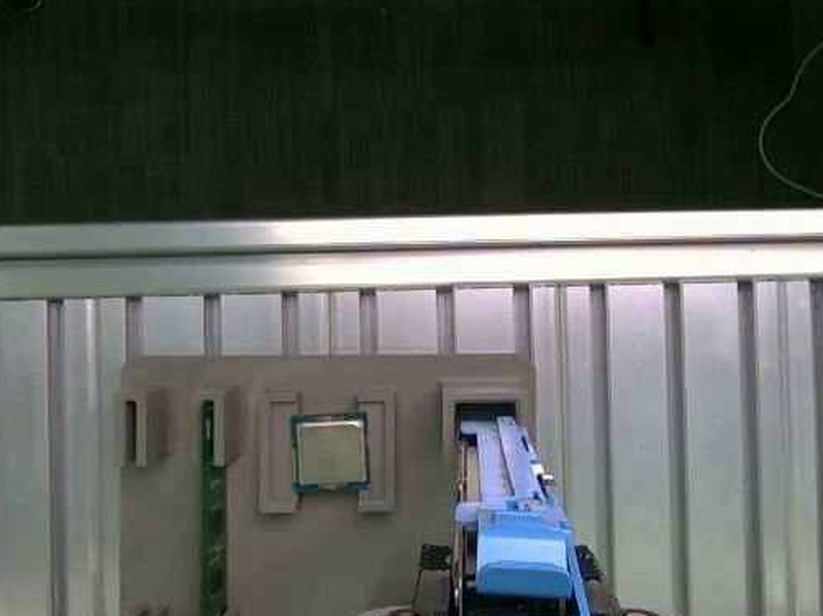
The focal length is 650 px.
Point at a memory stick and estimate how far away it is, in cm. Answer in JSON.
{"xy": [210, 529], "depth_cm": 30.4}
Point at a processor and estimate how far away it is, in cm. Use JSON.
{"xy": [328, 454], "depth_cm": 31.1}
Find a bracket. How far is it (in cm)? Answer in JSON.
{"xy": [515, 580], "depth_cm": 11.4}
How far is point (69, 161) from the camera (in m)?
1.10
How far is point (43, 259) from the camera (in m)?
0.33
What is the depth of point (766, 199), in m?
1.16
